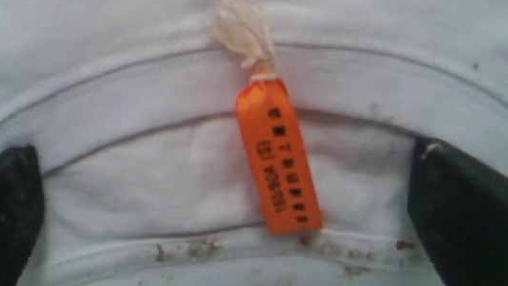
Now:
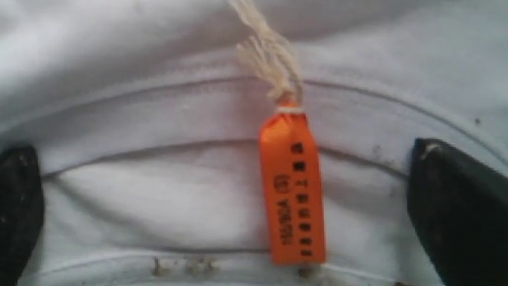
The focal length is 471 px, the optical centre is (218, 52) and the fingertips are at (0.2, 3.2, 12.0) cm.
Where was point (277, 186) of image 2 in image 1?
[260, 153]
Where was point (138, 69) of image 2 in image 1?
[115, 43]
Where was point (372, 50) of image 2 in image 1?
[356, 5]
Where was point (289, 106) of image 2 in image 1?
[263, 73]
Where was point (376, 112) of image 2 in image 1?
[369, 70]
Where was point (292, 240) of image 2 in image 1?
[285, 207]
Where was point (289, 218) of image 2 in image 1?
[278, 184]
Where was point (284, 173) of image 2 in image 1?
[265, 139]
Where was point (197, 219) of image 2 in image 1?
[195, 199]
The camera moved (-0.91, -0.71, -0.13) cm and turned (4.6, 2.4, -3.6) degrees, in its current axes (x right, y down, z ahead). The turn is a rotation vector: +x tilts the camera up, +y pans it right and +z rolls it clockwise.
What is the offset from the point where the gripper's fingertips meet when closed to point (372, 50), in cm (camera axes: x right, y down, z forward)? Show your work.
In image 1: (356, 5)
Lens distortion: small
Corrected for the turn = (356, 5) rotated by (-4.6, -2.4, 3.6) degrees = (336, 51)
Shift in x = 336 - 372 = -36 px
Pixels from centre = 336 - 218 = 118 px
Depth = (focal length * move right - pixels from centre * move ahead) / shift = (471 * (-0.91) - 118 * (-0.13)) / (-36) = (-428.61 - (-15.34)) / (-36) = -413.27 / (-36) = 11.5 cm
Right of the camera = (x - centre x) * depth / focal length = (372 - 218) * 11.5 / 471 = 3.8 cm
Down from the camera = (y - centre y) * depth / focal length = (50 - 52) * 11.5 / 471 = 0.0 cm
Offset = (right, down, depth) - fingertips = (3.8, 0.0, 11.5) - (0.2, 3.2, 12.0) = (3.6, -3.2, -0.5) cm
Between the fingers? no
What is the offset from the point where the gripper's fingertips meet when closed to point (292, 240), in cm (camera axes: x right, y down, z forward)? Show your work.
In image 1: (285, 207)
Lens distortion: small
Corrected for the turn = (285, 207) rotated by (-4.6, -2.4, 3.6) degrees = (255, 253)
Shift in x = 255 - 292 = -37 px
Pixels from centre = 255 - 218 = 37 px
Depth = (focal length * move right - pixels from centre * move ahead) / shift = (471 * (-0.91) - 37 * (-0.13)) / (-37) = (-428.61 - (-4.81)) / (-37) = -423.8 / (-37) = 11.5 cm
Right of the camera = (x - centre x) * depth / focal length = (292 - 218) * 11.5 / 471 = 1.8 cm
Down from the camera = (y - centre y) * depth / focal length = (240 - 52) * 11.5 / 471 = 4.6 cm
Offset = (right, down, depth) - fingertips = (1.8, 4.6, 11.5) - (0.2, 3.2, 12.0) = (1.6, 1.4, -0.5) cm
Between the fingers? maybe
